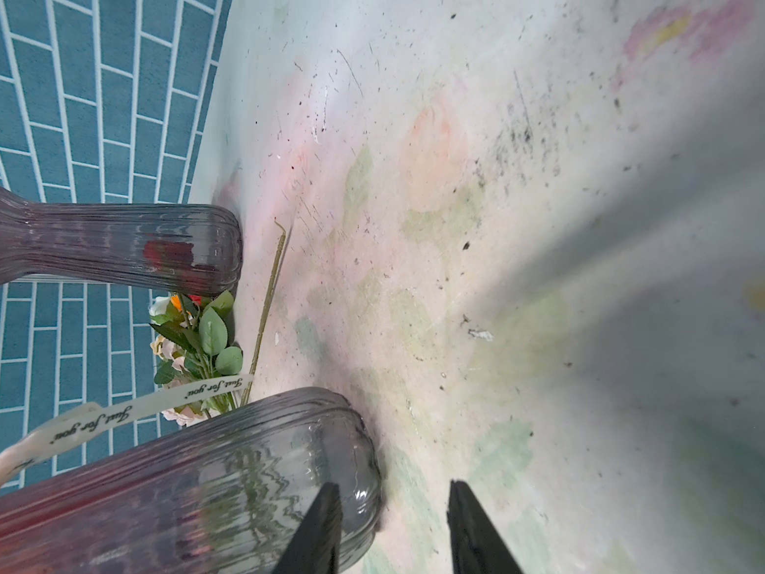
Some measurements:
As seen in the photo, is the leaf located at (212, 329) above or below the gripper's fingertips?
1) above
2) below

1

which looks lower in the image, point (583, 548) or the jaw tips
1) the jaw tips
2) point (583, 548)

2

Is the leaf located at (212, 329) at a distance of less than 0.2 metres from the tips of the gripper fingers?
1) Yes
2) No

2

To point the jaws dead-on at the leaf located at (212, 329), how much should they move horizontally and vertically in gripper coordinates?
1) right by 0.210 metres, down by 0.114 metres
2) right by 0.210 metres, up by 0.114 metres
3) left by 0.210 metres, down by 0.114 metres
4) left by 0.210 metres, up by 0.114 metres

3

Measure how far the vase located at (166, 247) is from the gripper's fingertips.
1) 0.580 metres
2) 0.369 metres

2

